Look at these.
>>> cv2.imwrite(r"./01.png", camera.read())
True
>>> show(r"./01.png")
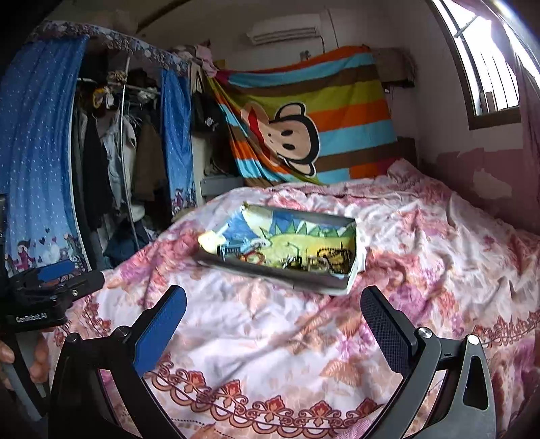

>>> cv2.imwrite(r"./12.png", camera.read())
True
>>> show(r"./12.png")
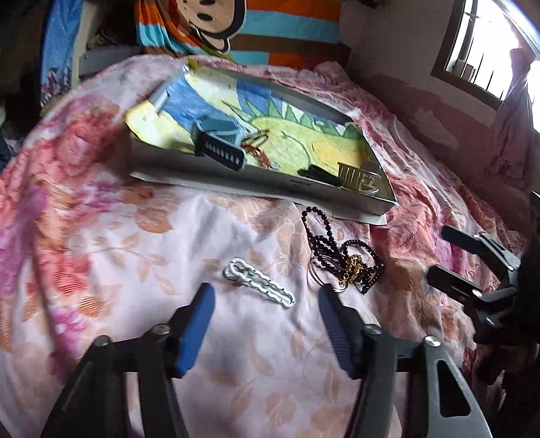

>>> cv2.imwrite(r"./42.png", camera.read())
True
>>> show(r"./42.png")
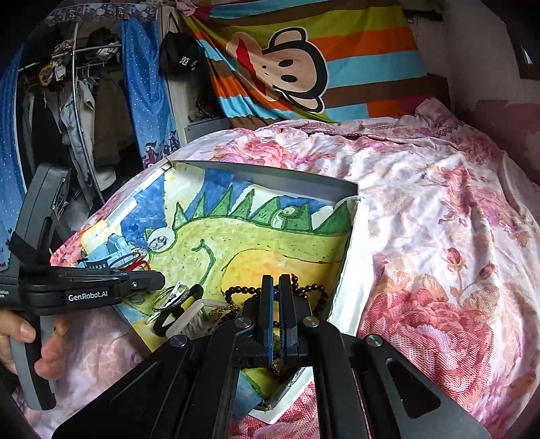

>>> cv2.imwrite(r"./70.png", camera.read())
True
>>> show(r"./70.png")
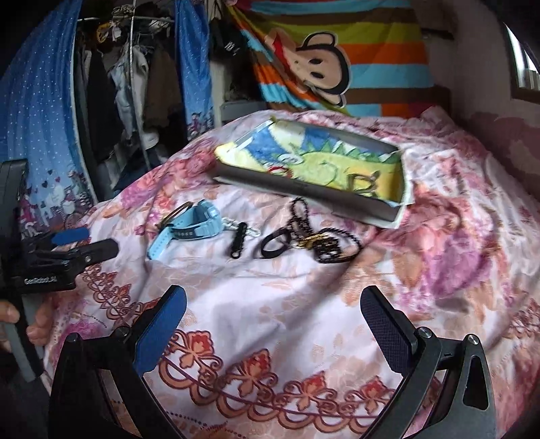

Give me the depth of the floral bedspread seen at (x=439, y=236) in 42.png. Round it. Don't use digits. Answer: twenty-two centimetres
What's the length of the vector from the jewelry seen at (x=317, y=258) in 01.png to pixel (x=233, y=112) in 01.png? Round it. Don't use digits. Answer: one hundred fifty-four centimetres
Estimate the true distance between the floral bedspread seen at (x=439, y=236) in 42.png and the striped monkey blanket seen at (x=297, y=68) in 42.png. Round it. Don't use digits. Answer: one hundred thirty-nine centimetres
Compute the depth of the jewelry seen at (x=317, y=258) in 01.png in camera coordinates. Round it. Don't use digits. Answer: forty centimetres
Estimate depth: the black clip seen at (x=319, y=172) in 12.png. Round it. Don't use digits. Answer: twenty-seven centimetres
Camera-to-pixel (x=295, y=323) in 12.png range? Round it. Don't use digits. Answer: fifteen centimetres
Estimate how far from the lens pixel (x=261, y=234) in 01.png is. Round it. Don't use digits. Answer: fifty-six centimetres
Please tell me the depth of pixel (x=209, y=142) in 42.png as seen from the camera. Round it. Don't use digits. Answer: fifty-nine centimetres
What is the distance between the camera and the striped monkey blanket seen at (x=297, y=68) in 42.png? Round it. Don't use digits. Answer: one hundred eight centimetres
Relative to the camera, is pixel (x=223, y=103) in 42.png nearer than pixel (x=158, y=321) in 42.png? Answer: no
